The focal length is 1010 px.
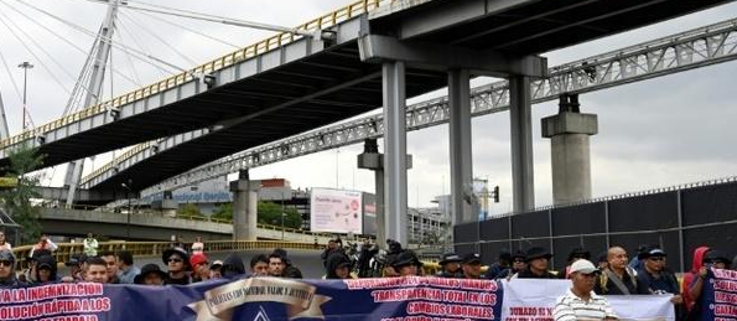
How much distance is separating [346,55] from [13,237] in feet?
56.8

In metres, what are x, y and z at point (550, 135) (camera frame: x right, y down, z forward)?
(8.66, -1.18, 49.14)

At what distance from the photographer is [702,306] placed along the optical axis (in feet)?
37.5

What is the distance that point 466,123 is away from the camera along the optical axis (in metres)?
47.0

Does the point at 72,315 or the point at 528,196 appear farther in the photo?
the point at 528,196

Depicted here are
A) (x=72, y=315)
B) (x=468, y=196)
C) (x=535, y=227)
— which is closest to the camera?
(x=72, y=315)

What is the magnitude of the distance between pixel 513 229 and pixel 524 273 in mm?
25161

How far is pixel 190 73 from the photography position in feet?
175

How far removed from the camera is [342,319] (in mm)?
9099

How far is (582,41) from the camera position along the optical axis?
43.6 meters

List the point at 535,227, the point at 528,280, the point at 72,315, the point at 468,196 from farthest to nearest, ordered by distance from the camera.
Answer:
the point at 468,196
the point at 535,227
the point at 528,280
the point at 72,315

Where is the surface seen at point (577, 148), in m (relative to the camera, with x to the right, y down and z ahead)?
(9.83, -0.58, 48.65)

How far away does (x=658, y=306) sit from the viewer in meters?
11.0

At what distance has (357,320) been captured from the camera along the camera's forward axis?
9.16 metres

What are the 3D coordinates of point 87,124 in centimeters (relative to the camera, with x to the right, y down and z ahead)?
(-1931, -248, 6776)

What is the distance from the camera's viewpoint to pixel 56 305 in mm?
7936

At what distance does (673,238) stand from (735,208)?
2.63 metres

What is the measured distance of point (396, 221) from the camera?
42906 mm

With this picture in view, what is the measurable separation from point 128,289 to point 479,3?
32.0 metres

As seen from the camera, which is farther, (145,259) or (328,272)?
(145,259)

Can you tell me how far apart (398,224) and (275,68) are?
9.80 meters

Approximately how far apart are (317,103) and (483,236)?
758 inches
